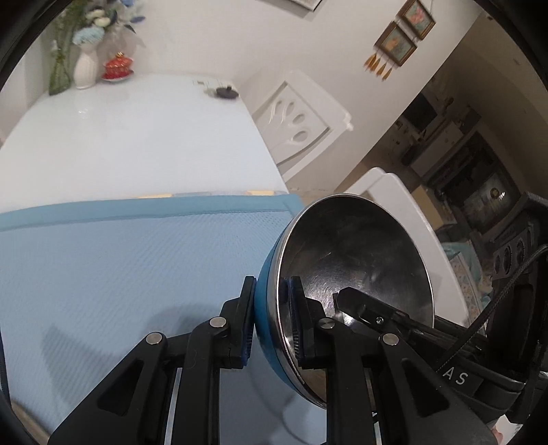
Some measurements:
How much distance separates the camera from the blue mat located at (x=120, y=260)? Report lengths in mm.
The blue mat located at (x=120, y=260) is at a depth of 204 millimeters.
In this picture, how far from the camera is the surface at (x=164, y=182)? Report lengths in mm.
The surface at (x=164, y=182) is at a depth of 299 millimeters.
